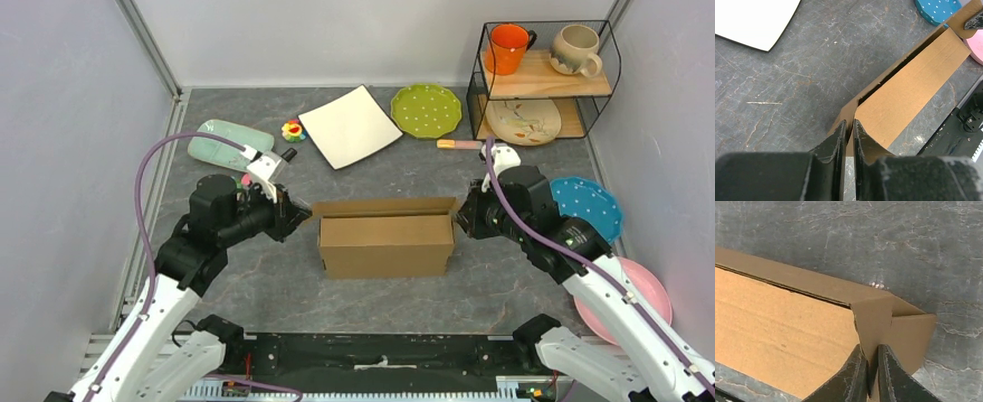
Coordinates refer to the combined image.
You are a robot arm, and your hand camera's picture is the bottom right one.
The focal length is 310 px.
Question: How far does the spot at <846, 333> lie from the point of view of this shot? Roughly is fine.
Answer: around 17 centimetres

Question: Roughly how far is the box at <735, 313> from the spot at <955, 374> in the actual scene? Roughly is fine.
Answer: around 23 centimetres

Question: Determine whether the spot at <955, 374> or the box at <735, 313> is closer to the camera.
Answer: the box at <735, 313>

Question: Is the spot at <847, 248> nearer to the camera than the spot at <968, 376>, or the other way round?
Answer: the spot at <968, 376>

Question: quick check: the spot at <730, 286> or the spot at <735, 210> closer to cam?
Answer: the spot at <730, 286>

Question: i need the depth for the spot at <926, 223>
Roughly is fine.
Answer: around 34 centimetres

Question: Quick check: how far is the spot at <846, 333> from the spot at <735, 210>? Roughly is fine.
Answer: around 34 centimetres

